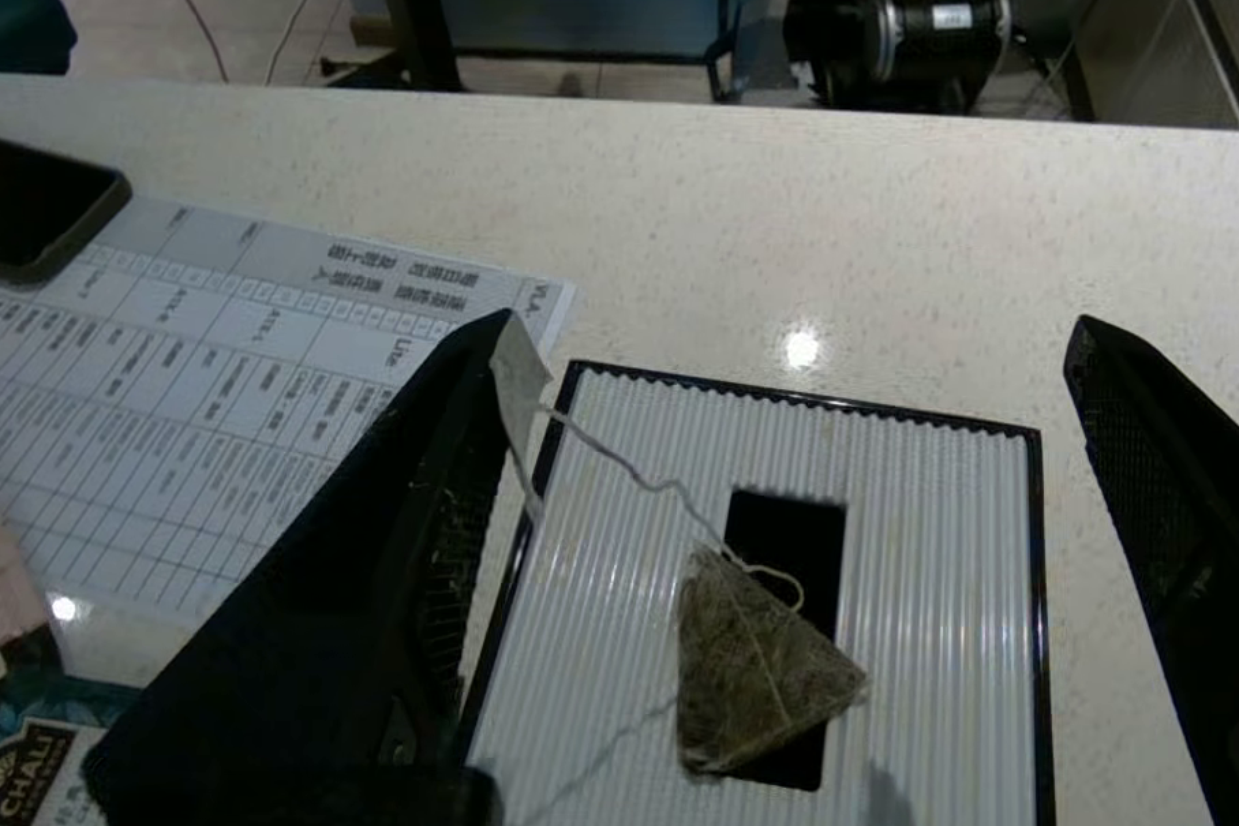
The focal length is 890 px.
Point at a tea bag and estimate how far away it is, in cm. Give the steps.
Position in the image: (760, 668)
Edges: (686, 566), (787, 744)
Size in pixels = √((787 - 686)² + (744 - 566)²) = 205 px
Physical size ≈ 4.8 cm
Distance = focal length × physical size / size in pixels = 890 × 4.8 / 205 = 20.8 cm
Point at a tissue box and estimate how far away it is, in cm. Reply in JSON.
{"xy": [939, 649], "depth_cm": 21.5}
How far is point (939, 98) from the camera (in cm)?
127.2
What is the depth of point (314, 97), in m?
0.543
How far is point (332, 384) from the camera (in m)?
0.430
